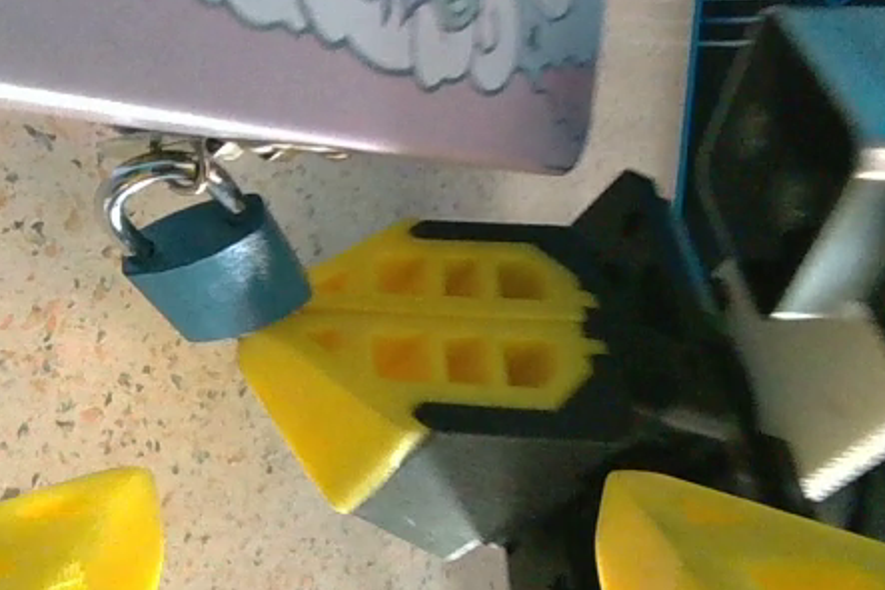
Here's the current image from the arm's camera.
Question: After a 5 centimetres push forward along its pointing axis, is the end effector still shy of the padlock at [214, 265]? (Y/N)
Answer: N

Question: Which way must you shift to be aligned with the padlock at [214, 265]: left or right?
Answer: Left, as far as I can tell.

